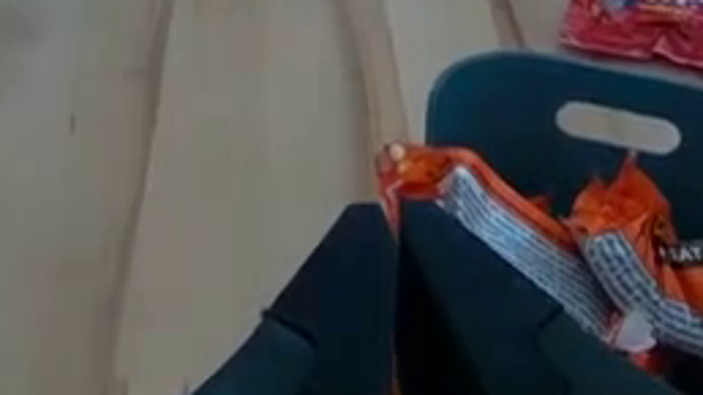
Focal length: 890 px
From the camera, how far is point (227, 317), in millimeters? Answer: 264 mm
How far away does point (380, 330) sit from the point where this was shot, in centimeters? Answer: 7.5 cm
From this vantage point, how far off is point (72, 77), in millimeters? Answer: 342 mm
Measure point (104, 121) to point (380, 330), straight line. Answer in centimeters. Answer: 26.9 cm
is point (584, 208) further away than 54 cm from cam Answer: No
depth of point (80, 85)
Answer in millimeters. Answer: 338 mm
